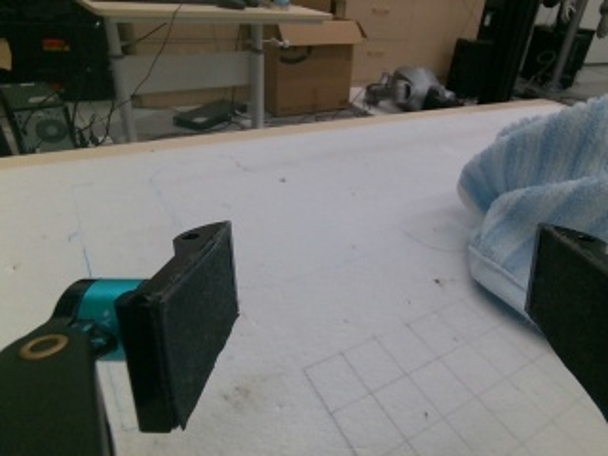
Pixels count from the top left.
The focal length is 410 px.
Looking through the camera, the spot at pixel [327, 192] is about 12.7 inches away.
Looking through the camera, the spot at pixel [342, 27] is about 94.3 inches away.
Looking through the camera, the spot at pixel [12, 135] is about 55.6 inches away.
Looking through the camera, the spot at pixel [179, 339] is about 3.0 inches away.
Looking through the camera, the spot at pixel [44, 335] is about 2.7 inches away.
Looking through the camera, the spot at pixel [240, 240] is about 10.4 inches away.
